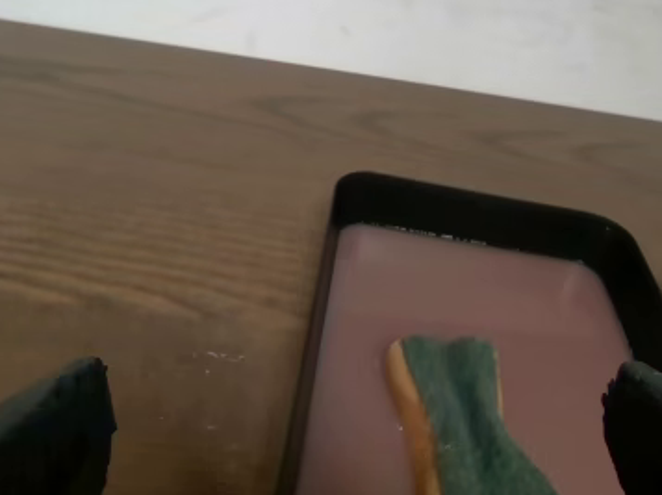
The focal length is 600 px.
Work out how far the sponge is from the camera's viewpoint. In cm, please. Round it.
The sponge sits about 23cm away.
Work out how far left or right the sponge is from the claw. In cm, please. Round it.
About 4cm to the right, I think.
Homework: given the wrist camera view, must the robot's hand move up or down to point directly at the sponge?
Down in the wrist-cam view.
